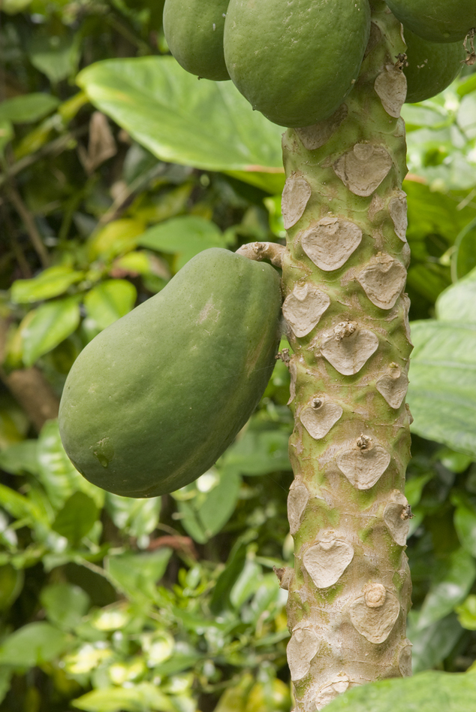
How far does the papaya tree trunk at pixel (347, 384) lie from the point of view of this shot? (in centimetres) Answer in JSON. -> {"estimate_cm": 86.3}
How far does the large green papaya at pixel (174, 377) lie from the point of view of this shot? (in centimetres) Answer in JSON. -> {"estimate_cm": 86.1}
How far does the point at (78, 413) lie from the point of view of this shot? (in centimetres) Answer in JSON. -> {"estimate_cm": 86.9}
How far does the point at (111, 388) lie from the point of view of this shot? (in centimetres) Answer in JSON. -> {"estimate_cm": 86.1}
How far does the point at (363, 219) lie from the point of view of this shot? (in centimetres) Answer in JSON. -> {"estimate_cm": 86.5}
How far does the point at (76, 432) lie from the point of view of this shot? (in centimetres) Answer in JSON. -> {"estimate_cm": 87.0}
